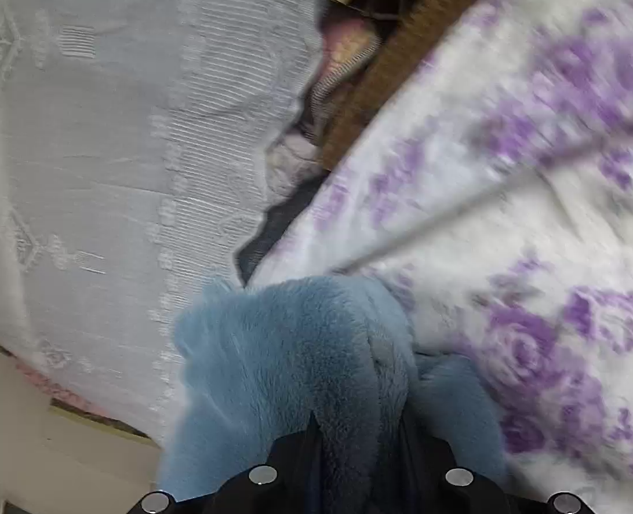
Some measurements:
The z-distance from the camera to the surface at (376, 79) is 34.7 cm.
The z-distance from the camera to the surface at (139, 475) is 147.2 cm.
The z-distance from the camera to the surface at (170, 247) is 60.2 cm.
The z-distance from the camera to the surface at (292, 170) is 47.4 cm.
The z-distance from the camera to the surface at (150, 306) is 70.7 cm.
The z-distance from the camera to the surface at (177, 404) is 91.2 cm.
